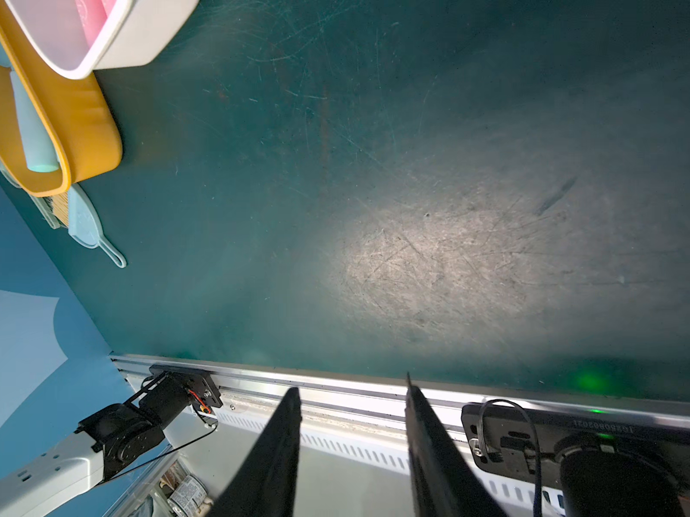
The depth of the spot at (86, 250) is 50.7 centimetres.
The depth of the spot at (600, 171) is 15.2 centimetres.
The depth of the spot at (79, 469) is 40.0 centimetres.
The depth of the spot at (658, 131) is 13.6 centimetres.
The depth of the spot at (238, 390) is 45.6 centimetres.
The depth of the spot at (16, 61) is 24.1 centimetres.
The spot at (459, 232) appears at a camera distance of 20.0 centimetres.
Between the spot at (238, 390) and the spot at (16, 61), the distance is 42.2 centimetres.
